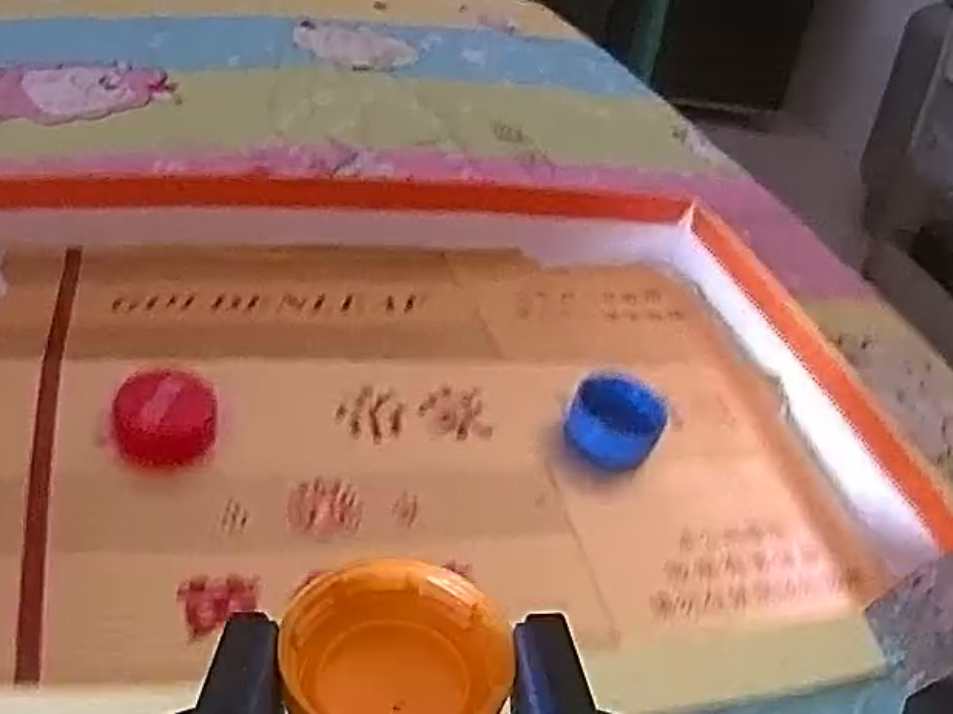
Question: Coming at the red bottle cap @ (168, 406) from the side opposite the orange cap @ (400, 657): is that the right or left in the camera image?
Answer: Left.

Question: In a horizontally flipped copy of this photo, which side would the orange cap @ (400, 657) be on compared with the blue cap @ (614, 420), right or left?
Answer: Right.

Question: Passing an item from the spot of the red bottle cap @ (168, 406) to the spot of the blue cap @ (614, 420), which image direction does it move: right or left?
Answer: Right.

